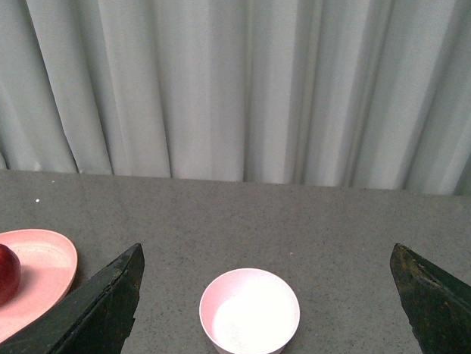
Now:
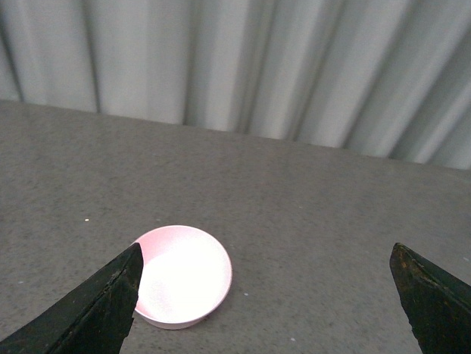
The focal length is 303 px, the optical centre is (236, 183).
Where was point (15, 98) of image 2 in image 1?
[108, 172]
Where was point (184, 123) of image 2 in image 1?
[244, 180]
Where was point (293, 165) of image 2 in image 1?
[351, 209]
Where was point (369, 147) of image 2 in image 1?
[430, 186]
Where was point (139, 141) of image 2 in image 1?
[207, 198]
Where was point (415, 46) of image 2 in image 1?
[460, 84]
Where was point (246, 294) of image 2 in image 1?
[316, 334]
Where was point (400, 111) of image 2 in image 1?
[458, 146]
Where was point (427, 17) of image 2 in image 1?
[466, 57]
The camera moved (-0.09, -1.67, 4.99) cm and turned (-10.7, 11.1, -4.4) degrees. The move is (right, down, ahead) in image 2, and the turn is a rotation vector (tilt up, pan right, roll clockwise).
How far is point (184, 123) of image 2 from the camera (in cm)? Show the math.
In image 1: (244, 180)
Lens distortion: small
Without the rotation = (244, 180) rotated by (10.7, -11.1, 4.4) degrees = (187, 120)
Disparity in x = 187 - 184 = 3 px, too small to triangulate
Estimated depth ≈ 67.8 cm
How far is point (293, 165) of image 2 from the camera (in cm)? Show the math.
In image 1: (351, 209)
Lens distortion: small
Without the rotation = (351, 209) rotated by (10.7, -11.1, 4.4) degrees = (287, 158)
Disparity in y = 158 - 165 = -7 px, too small to triangulate
Estimated depth ≈ 61.0 cm
